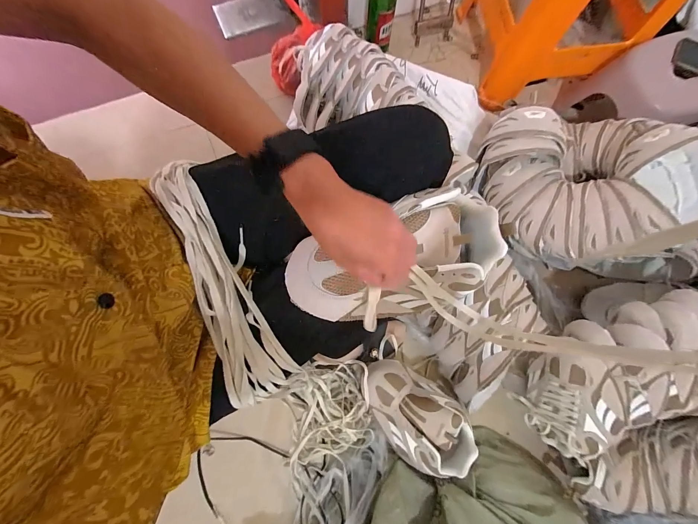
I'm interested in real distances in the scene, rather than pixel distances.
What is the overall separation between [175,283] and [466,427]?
0.591 metres

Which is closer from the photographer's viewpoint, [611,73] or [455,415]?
[455,415]

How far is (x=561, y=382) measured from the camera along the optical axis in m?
0.553

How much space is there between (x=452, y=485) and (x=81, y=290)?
0.668 m

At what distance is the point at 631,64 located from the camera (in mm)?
684

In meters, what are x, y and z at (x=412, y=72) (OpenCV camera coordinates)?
(0.146, -0.434, 0.681)

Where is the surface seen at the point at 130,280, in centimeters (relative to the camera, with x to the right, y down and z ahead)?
(-19.8, 1.6, 27.0)

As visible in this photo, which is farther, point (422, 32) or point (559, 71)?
point (422, 32)

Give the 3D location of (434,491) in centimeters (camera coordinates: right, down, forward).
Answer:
(16.7, 44.7, 57.9)

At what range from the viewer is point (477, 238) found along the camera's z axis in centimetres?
37.0

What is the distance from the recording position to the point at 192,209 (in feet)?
1.110

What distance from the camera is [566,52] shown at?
687 millimetres

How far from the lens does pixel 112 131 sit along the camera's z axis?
2.462 ft

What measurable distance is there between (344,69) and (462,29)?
491mm

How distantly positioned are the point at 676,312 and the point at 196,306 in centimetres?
75.0

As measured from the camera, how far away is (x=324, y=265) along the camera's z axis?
12.38 inches

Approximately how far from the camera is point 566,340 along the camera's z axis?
0.545m

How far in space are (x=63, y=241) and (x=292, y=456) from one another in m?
0.599

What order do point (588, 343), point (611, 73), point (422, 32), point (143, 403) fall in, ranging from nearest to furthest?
point (143, 403) < point (588, 343) < point (611, 73) < point (422, 32)

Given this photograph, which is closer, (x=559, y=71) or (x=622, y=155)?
(x=622, y=155)

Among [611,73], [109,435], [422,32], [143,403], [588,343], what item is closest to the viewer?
[109,435]

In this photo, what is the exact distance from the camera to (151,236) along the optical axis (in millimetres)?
315

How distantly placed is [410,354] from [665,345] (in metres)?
0.429
